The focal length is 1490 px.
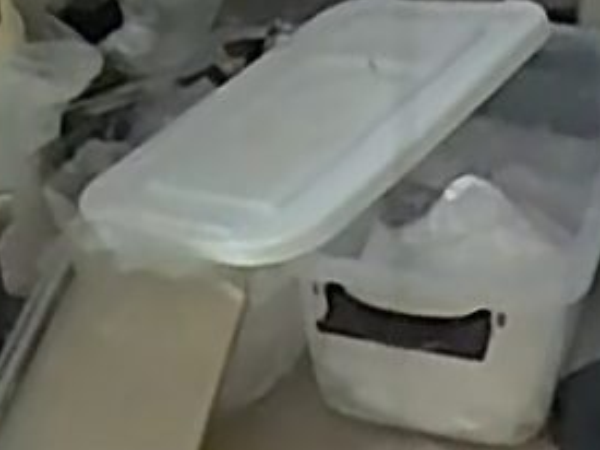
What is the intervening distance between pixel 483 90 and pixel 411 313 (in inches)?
5.73

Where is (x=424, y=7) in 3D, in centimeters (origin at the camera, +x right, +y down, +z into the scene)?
(7.4, -13.0, 88.6)

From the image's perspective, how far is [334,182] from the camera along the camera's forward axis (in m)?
0.764

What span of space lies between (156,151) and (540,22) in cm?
23.5

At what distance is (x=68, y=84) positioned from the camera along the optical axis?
75.5cm

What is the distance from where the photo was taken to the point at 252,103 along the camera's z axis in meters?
0.863

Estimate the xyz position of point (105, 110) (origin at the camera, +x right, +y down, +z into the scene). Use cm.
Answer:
(-11.4, -6.7, 86.8)

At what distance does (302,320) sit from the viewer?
78.8 cm

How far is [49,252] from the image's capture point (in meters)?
0.797

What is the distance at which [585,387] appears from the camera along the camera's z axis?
0.787 meters

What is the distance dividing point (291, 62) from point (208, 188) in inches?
5.92

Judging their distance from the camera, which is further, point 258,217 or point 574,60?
point 574,60

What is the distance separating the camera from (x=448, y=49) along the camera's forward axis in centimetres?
84.5

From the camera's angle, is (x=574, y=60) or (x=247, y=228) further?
(x=574, y=60)

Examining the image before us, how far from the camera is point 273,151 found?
79.1 cm

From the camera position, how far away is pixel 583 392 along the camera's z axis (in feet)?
2.574

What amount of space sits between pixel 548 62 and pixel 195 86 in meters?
0.209

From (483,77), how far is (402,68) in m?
0.051

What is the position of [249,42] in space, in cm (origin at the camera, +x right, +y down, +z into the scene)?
(-3.1, -11.1, 90.5)

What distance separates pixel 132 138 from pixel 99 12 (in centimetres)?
11.1
